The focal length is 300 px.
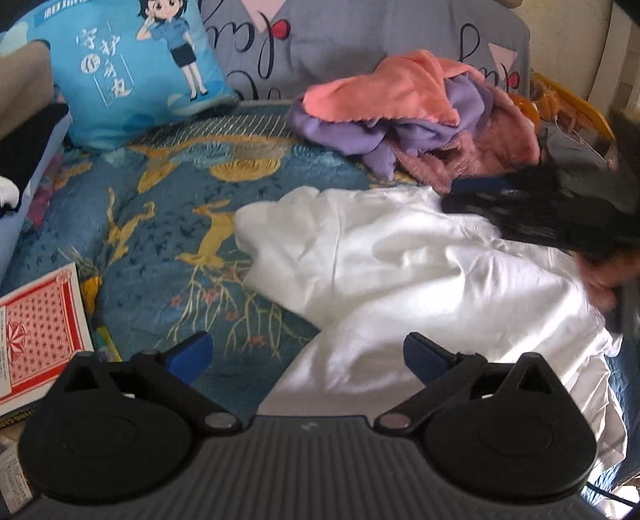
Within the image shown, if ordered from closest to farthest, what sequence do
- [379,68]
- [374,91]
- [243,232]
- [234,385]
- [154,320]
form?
[234,385], [154,320], [243,232], [374,91], [379,68]

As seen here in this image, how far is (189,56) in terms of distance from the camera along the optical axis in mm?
396

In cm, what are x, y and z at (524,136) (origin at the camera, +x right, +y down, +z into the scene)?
(36.0, -20.7, 36.1)

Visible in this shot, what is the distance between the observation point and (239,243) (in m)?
0.26

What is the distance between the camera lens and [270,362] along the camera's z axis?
203 mm

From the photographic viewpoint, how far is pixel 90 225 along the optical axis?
12.09 inches

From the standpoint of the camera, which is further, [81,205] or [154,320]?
[81,205]

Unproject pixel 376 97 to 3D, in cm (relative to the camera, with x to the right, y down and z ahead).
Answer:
(9.7, -22.9, 36.2)

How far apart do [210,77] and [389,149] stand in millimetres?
351

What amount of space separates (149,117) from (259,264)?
1.247 ft

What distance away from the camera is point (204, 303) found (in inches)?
8.99

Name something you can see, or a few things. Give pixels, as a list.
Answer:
- rumpled white cotton t-shirt [420,280]

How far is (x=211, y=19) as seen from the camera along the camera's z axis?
44.4cm

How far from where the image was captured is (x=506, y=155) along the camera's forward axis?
1.314 feet

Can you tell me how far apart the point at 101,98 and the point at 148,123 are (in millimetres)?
103

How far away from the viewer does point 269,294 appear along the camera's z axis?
220 millimetres

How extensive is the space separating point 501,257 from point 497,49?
64.2 cm

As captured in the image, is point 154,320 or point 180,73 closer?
point 154,320
